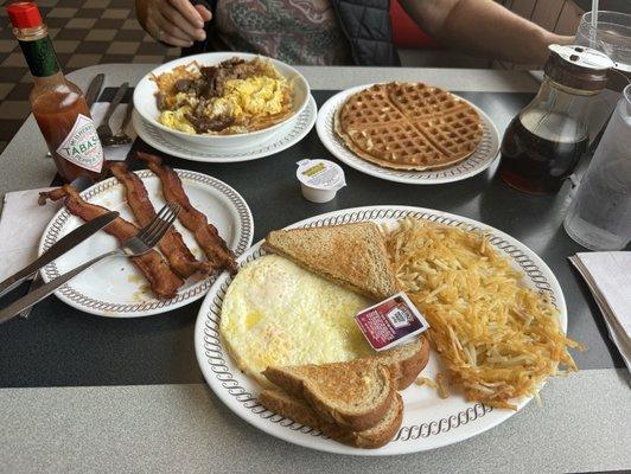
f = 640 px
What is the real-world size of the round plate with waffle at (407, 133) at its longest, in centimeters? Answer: Somewhere around 21.4 cm.
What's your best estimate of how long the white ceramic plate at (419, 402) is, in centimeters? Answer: Somewhere around 28.2 cm.
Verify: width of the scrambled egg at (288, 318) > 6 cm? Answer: yes
